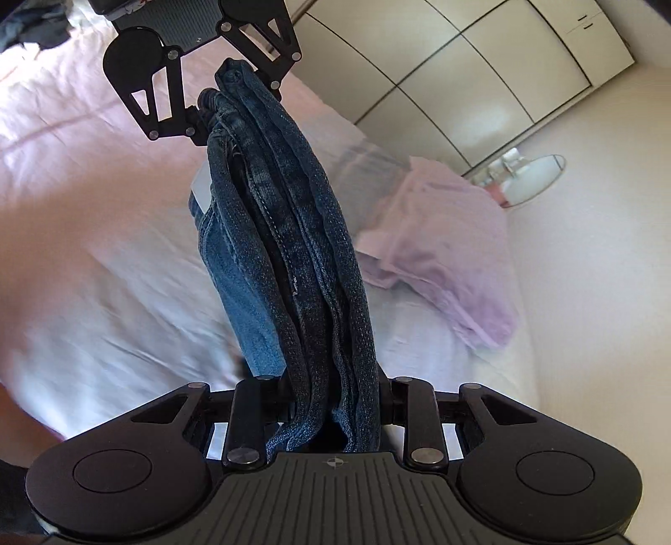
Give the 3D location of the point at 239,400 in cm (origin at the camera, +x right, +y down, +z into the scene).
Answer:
(-2.9, 3.1, 8.2)

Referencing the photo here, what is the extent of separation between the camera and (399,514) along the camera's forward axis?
1.64 inches

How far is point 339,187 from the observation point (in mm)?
1034

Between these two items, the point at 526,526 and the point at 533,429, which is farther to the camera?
the point at 533,429

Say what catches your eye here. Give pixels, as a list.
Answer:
- wardrobe (482,76)
- lilac garment (440,235)
- bed (105,260)

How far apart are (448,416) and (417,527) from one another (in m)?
0.053

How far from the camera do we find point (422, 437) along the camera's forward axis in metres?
0.065

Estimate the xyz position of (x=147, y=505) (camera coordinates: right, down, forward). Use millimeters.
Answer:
(-34, 37, 37)

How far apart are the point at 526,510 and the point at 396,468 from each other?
0.091 ft

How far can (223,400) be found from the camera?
8.7 centimetres

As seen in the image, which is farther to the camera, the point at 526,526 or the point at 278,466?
the point at 278,466

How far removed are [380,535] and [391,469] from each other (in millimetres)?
18

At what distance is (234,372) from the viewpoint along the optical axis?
49.7 cm

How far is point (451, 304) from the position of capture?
0.766 m

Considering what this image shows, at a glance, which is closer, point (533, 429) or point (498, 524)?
point (498, 524)

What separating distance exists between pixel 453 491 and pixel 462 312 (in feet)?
2.548

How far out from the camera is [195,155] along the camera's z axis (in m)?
0.671

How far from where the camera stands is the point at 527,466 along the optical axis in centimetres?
4.8
